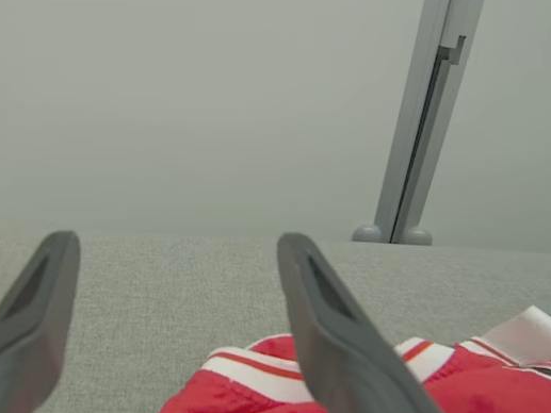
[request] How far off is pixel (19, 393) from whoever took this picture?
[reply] 2.7 in.
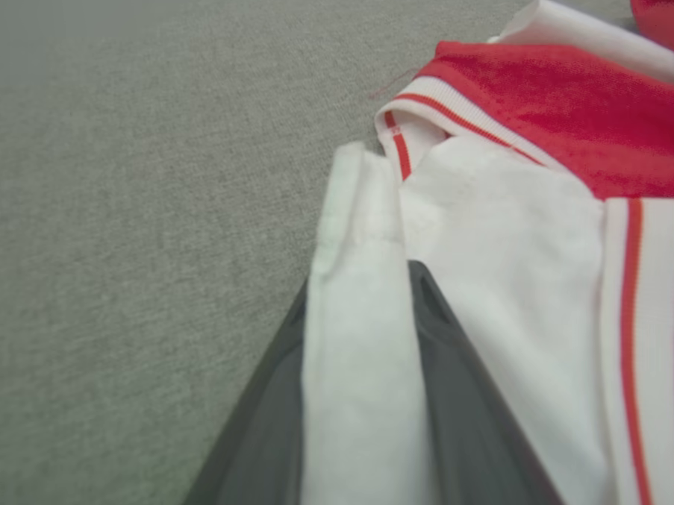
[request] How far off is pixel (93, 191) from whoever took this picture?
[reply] 5.3 in.
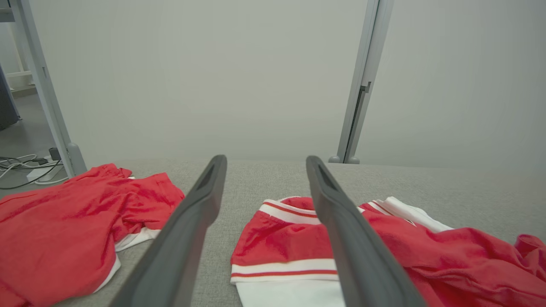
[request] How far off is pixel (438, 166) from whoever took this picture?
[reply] 29.9 in.
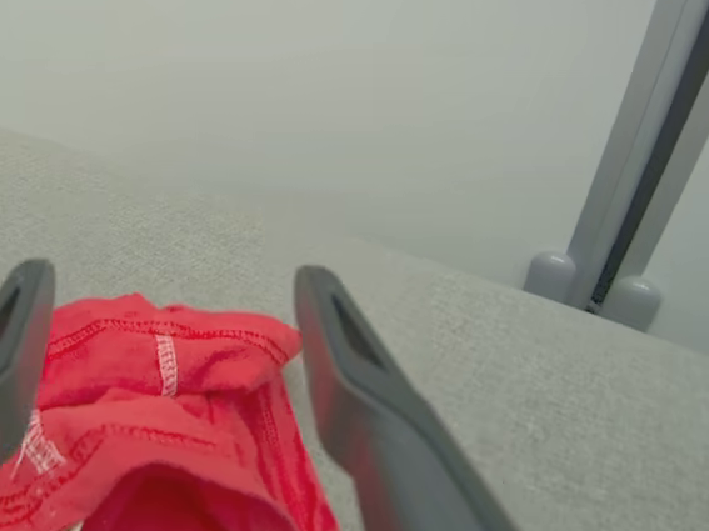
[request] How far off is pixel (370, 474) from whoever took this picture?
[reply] 3.1 in.
